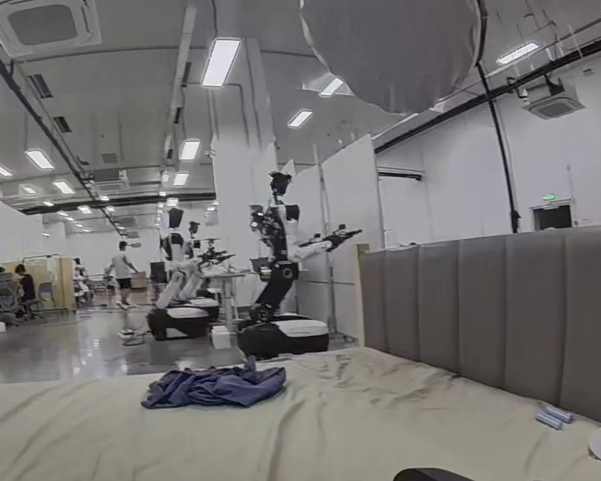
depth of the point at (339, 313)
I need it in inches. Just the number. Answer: 149.8
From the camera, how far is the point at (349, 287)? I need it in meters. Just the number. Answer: 3.601
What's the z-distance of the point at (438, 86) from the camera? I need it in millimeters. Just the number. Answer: 1318
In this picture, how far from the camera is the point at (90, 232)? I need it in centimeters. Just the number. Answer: 759.4
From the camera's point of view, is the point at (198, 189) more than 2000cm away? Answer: no
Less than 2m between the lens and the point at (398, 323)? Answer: yes
